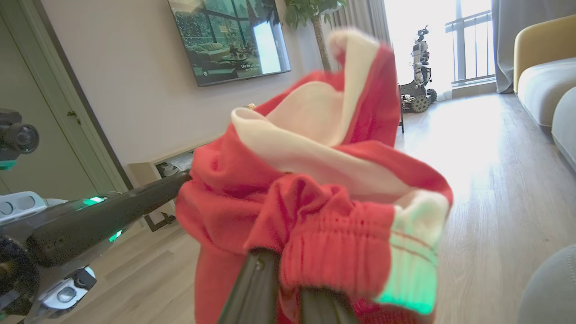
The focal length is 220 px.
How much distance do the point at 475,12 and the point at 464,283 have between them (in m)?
3.574

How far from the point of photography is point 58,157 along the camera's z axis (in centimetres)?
156.6

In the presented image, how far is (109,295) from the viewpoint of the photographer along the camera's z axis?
1.047m

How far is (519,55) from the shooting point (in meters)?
1.954

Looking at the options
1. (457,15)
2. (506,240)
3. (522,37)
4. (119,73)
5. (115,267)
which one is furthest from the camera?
(457,15)

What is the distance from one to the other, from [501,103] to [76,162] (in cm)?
386.3

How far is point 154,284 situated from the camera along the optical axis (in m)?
1.038

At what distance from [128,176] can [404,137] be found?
2.264 m

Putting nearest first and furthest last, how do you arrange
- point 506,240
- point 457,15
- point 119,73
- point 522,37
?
point 506,240
point 119,73
point 522,37
point 457,15

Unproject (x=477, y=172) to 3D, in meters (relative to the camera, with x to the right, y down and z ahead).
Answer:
(1.022, 0.055, 1.183)

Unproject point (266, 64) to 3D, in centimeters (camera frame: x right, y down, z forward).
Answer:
(-22.6, -104.4, 239.1)

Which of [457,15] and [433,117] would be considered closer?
[433,117]

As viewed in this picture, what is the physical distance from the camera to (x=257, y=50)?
231.4cm

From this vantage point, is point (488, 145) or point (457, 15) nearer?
point (488, 145)

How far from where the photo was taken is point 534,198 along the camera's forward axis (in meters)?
0.871

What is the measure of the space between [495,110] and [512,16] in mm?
1256

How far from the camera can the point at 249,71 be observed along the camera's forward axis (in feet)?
7.305

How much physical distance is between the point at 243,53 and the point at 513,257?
233.3cm

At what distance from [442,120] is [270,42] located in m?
1.965

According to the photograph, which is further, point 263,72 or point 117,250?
point 263,72

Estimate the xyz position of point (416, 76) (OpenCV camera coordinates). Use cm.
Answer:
(162.7, -107.2, 278.8)

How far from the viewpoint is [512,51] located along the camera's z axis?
2394 mm

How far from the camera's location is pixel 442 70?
3.105 metres
